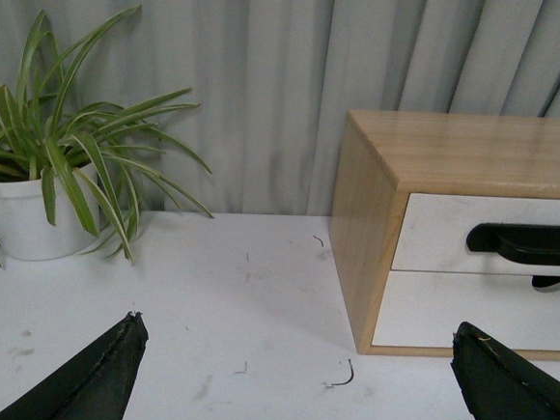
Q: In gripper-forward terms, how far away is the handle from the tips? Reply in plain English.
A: The gripper's remaining advance to be level with the handle is 20.0 centimetres.
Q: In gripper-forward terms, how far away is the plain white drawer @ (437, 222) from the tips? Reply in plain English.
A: The gripper's remaining advance to be level with the plain white drawer @ (437, 222) is 21.9 centimetres.
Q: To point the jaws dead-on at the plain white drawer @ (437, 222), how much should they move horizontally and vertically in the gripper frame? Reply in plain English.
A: To center the plain white drawer @ (437, 222) on the tool axis, the gripper moves 14.8 centimetres to the right and 8.7 centimetres down.
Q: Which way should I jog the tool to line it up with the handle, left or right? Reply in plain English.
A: From the hand's current position, the handle is to the right.
